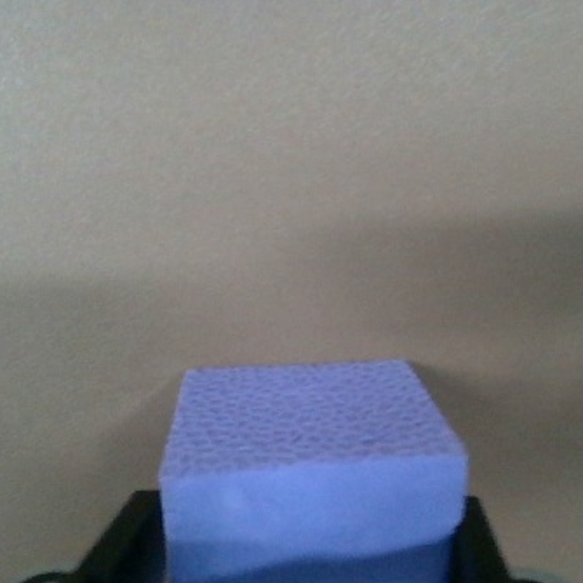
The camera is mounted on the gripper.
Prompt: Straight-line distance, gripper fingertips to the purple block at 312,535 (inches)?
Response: 1.6

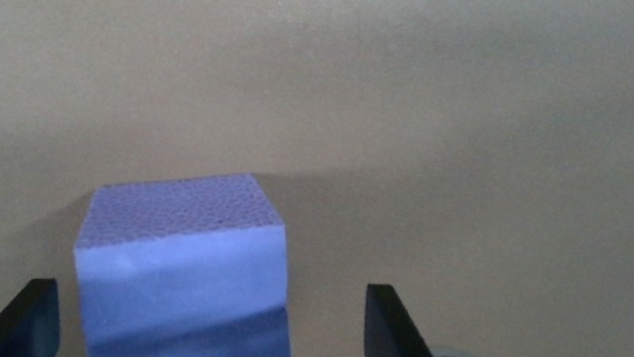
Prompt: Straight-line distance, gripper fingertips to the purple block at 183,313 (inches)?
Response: 1.0

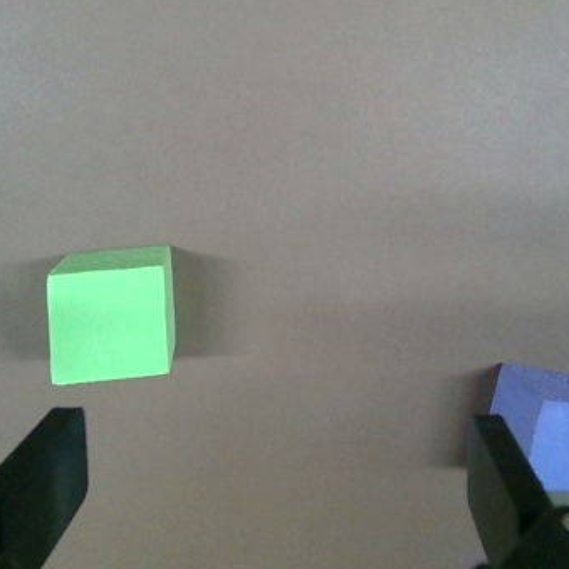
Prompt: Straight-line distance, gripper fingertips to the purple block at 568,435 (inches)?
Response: 11.0

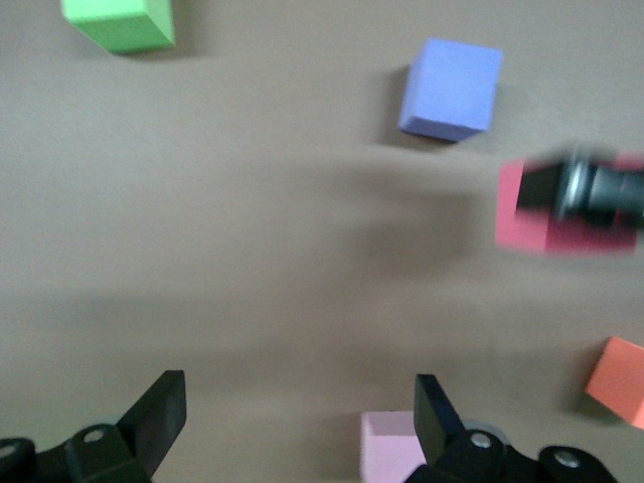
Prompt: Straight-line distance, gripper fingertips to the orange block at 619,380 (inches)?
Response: 13.6

